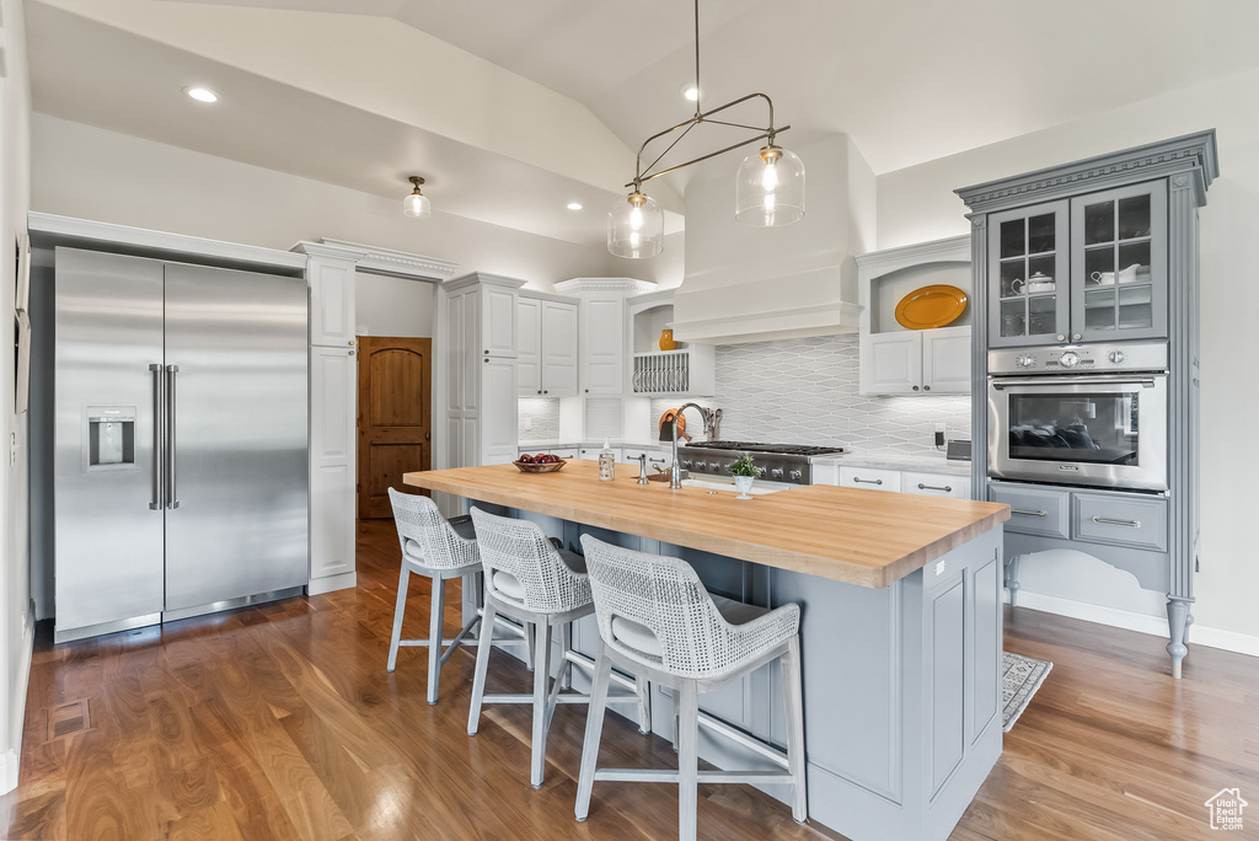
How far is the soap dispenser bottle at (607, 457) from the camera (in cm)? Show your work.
Opposite edges: (607, 438), (606, 481)
Real span ≈ 20.3 cm
Apparent span = sqrt((607 - 606)^2 + (481 - 438)^2) = 43 px
Focal length ≈ 620 px
Distance = focal length * real span / apparent span = 620 * 20.3 / 43 = 292.7 cm
